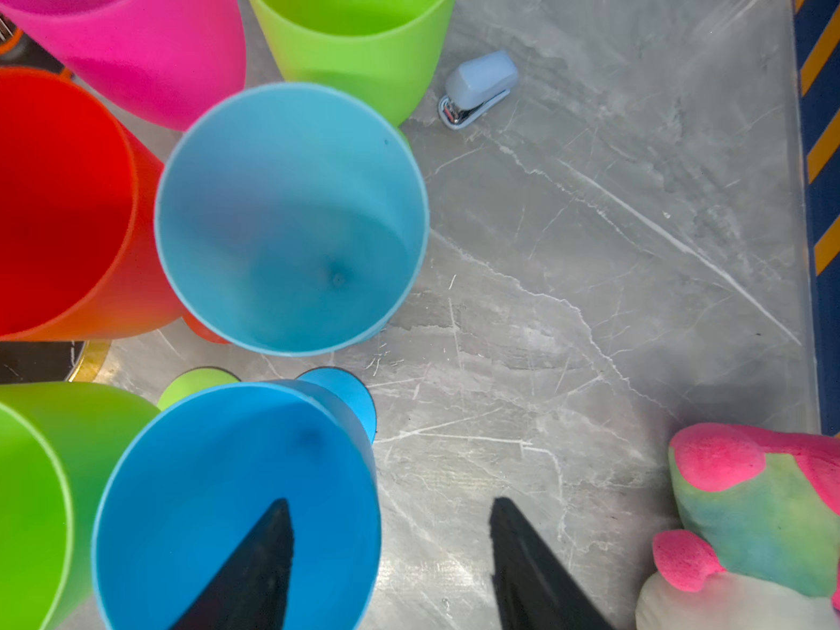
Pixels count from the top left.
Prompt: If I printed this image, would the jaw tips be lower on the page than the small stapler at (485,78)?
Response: Yes.

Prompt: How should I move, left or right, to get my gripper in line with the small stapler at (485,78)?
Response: For the small stapler at (485,78), it's right.

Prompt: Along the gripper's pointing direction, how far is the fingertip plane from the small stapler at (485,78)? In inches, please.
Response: About 9 inches, forward only.

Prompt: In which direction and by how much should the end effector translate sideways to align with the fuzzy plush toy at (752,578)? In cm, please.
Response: Estimate: 21 centimetres right.

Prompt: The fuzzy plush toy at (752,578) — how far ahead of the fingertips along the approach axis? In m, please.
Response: 0.06 metres or so.

